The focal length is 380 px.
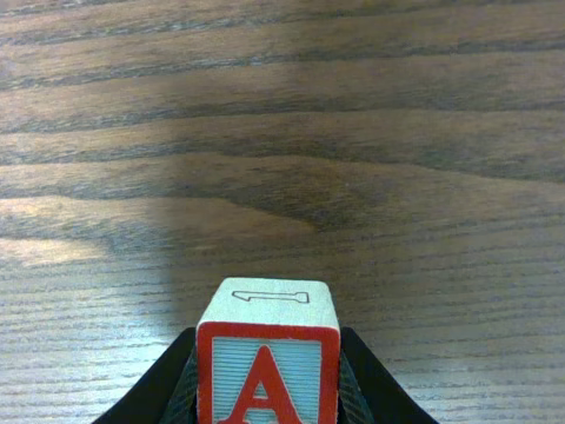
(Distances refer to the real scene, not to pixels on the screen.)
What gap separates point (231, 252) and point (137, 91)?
0.051m

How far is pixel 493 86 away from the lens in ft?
0.323

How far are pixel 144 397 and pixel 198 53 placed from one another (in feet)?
0.270

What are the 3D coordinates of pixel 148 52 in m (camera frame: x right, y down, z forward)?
(-0.036, -0.043, 0.101)

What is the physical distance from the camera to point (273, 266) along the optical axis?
107mm

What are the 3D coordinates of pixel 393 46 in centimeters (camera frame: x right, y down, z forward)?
(2.8, -4.2, 9.8)

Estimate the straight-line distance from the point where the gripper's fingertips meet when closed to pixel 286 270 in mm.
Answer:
22

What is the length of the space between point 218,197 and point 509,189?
0.077 metres

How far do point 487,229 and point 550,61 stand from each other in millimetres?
44

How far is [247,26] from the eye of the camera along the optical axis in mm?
99

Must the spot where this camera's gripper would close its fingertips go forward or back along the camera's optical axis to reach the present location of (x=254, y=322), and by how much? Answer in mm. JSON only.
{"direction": "back", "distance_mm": 18}

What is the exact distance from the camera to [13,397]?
116 mm

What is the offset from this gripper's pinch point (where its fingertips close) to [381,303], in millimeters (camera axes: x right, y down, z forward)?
(33, -9, 12)

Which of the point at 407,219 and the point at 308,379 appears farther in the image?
the point at 407,219

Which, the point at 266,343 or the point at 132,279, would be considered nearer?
the point at 266,343

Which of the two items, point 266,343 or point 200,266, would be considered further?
point 200,266

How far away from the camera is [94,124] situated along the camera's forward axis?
0.340ft

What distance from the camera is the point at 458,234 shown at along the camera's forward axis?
0.103 meters

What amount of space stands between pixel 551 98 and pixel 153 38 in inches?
4.07

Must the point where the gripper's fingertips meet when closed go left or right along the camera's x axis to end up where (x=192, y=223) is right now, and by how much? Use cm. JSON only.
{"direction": "left", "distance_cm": 2.0}

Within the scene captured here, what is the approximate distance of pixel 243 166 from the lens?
4.08 inches

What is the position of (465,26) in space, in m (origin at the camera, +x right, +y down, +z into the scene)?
(0.045, -0.046, 0.097)

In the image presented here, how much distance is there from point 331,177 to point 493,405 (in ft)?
0.259

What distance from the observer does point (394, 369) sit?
0.109m

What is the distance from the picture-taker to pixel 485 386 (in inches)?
4.27
